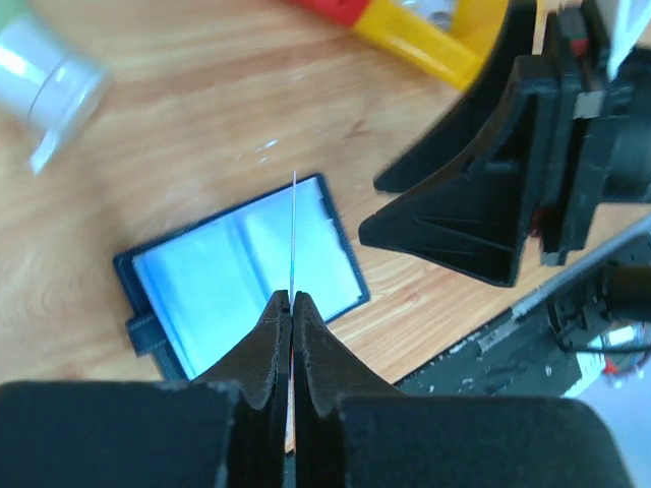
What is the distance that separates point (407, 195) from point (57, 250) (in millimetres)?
195

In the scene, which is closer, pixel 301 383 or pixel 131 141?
pixel 301 383

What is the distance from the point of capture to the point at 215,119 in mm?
287

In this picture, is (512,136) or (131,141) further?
(131,141)

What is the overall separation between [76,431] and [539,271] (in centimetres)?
48.8

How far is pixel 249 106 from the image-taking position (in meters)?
0.299

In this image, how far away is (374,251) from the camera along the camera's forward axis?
0.353 meters

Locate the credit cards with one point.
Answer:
(294, 234)

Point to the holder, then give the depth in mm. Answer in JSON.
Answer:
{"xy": [238, 280], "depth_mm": 282}

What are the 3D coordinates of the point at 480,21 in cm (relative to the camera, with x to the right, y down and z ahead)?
(12.3, -17.7, 35.9)

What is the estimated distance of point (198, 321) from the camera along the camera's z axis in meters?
0.265

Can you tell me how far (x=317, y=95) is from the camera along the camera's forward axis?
327 mm

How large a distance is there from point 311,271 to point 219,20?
18.1 centimetres

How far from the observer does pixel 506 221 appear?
0.195 metres

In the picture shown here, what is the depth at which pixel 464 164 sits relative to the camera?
0.602 feet

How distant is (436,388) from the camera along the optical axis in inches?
15.12

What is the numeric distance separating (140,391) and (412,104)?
374mm

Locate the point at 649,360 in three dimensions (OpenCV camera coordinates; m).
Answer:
(0.390, 0.141, 0.551)

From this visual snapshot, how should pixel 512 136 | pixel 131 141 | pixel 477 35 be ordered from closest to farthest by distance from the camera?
pixel 512 136 → pixel 131 141 → pixel 477 35
